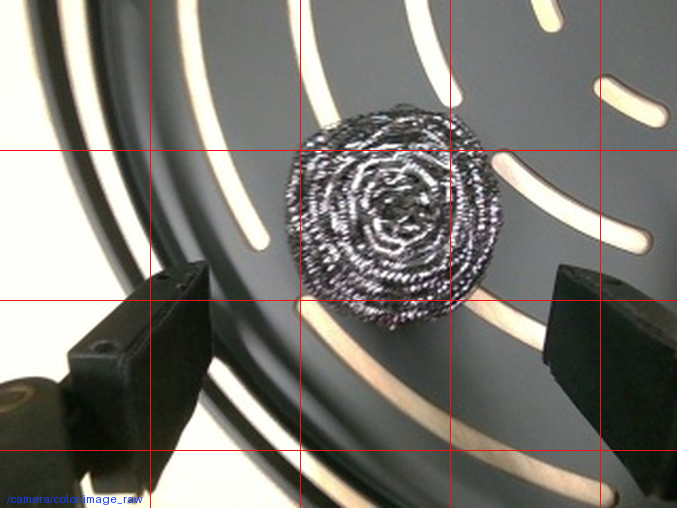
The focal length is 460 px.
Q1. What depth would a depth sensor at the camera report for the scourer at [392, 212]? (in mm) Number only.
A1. 117

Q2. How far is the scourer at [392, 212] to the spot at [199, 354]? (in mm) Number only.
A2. 58

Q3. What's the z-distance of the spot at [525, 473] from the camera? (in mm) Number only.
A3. 150

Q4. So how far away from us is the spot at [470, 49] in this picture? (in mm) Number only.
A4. 153

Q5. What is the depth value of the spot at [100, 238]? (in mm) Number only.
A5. 162

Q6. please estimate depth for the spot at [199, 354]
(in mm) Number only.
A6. 89

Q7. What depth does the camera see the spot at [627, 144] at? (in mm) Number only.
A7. 149

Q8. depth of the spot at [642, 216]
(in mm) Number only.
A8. 148

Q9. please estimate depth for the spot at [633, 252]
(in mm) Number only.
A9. 149

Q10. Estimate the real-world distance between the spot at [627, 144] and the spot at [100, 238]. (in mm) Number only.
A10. 181

